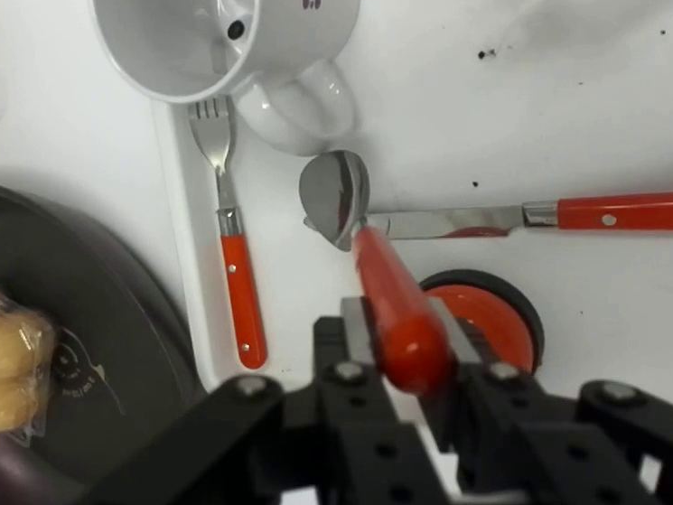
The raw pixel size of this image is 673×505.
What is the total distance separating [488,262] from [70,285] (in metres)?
0.299

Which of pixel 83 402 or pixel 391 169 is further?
pixel 83 402

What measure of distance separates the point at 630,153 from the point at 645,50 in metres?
0.042

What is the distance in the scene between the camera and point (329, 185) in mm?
313

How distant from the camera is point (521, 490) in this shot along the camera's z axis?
0.351ft

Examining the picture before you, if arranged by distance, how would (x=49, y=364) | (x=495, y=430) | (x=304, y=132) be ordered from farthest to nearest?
(x=49, y=364), (x=304, y=132), (x=495, y=430)

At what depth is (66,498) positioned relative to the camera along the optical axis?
0.529 m

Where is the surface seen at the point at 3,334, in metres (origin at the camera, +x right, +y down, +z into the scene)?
(-0.231, 0.057, 0.437)

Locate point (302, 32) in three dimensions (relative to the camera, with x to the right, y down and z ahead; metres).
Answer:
(-0.015, -0.092, 0.279)

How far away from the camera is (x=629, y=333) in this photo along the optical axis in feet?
1.048

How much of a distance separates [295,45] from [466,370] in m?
0.185

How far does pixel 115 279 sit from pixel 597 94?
0.264 meters

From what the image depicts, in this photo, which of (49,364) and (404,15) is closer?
(404,15)

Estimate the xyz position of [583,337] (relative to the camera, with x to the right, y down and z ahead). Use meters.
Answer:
(0.116, 0.040, 0.328)

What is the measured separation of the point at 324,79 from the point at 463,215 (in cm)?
9.3

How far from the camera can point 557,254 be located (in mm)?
321

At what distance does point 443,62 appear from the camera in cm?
31.6

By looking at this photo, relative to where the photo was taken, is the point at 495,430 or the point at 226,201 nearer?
the point at 495,430

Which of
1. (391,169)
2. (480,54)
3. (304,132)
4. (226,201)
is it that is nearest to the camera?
(304,132)

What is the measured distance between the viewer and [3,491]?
0.532 meters

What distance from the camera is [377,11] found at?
321 mm

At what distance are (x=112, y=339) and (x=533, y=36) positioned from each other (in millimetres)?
336

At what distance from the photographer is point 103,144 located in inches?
16.39
